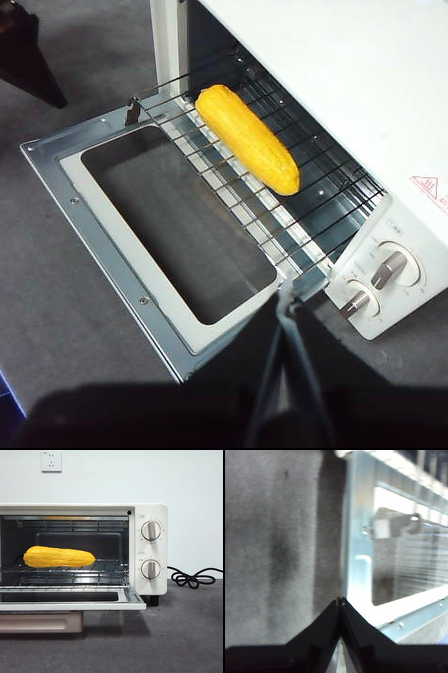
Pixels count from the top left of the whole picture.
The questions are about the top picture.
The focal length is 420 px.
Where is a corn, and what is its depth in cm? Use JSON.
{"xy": [247, 138], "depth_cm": 38.1}
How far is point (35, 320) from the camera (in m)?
0.376
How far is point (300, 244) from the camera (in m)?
0.415
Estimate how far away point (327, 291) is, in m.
0.416
